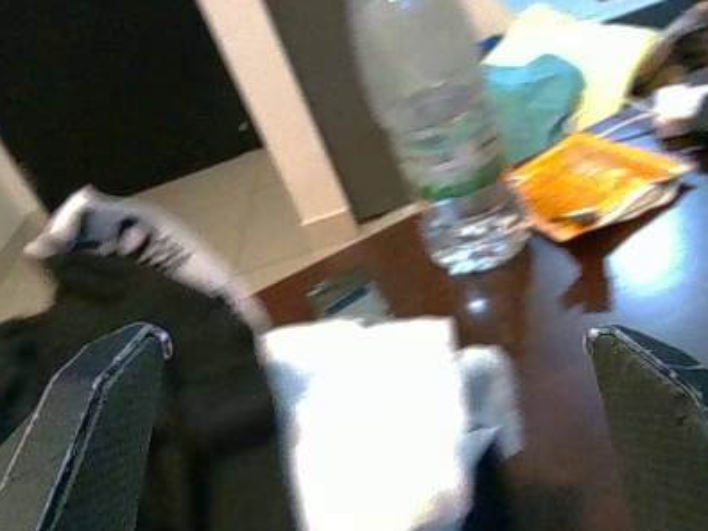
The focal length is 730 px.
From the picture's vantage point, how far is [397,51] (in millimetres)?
445

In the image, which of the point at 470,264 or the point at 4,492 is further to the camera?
the point at 470,264

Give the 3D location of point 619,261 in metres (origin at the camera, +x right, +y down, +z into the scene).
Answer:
(0.170, -0.003, 0.475)

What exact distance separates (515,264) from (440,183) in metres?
0.08

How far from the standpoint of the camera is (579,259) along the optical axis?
0.49 m

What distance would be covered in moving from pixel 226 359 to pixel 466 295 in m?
0.28

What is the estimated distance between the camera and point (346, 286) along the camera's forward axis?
0.56 metres

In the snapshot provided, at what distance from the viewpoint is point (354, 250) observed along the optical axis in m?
0.61

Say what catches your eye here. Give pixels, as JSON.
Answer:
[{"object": "white cloth", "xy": [379, 436]}]

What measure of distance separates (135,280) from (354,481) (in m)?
0.10

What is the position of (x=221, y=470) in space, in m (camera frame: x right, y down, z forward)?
(-0.039, 0.061, 0.216)

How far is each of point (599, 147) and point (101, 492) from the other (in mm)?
539

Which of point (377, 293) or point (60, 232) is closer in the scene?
point (60, 232)

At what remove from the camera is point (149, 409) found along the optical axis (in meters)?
0.10

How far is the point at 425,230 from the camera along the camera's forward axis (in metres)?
0.52

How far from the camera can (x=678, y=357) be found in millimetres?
93

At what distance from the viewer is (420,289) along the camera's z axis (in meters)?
0.53
